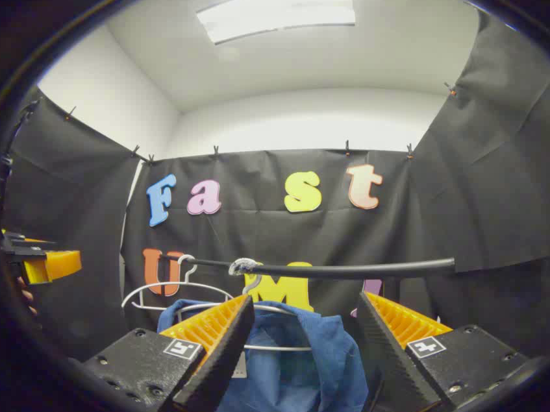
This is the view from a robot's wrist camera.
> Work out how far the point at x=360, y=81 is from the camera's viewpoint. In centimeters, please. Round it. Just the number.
183
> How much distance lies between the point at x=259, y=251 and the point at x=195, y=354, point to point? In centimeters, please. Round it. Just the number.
86
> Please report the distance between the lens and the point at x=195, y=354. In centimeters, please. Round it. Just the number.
6
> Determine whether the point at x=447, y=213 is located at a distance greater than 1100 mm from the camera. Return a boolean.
false
